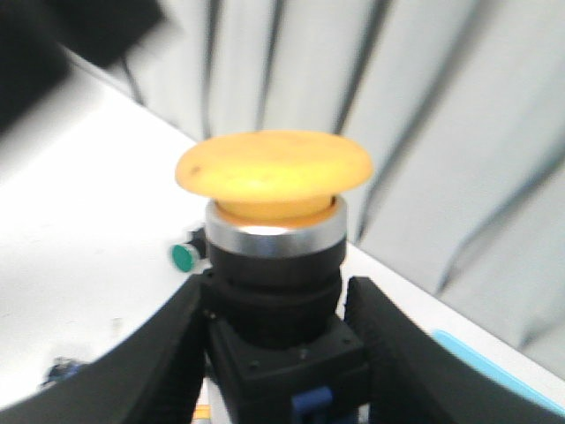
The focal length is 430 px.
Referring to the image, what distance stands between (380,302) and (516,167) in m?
0.399

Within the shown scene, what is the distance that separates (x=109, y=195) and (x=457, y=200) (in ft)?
1.450

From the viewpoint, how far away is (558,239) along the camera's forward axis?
450mm

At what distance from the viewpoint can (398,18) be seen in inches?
16.57

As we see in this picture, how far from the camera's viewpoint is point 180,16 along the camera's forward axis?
614 mm

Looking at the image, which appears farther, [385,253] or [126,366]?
[385,253]

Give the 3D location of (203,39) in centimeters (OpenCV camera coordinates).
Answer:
(-10.7, -22.8, 61.3)

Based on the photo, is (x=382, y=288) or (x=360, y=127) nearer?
(x=360, y=127)

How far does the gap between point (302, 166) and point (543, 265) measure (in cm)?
48.9

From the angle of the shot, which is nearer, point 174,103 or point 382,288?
point 382,288

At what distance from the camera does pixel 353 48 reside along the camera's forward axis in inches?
18.92

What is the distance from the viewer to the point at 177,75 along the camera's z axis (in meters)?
0.694

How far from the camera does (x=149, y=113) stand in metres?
0.732

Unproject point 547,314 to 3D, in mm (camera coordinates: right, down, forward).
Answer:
(320, 135, 523)

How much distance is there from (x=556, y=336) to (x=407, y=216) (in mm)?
220

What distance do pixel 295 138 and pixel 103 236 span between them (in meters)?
0.490

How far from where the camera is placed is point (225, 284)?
0.321ft

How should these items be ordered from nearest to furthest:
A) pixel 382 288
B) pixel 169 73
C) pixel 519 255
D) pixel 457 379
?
pixel 457 379
pixel 519 255
pixel 382 288
pixel 169 73

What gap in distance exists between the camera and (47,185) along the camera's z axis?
577 millimetres

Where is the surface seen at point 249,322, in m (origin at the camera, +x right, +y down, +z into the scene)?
(-0.007, 0.026, 0.094)

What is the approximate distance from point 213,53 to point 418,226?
374mm

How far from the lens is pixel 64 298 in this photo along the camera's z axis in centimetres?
47.4

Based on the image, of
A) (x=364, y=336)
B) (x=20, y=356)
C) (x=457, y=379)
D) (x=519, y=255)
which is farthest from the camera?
(x=519, y=255)
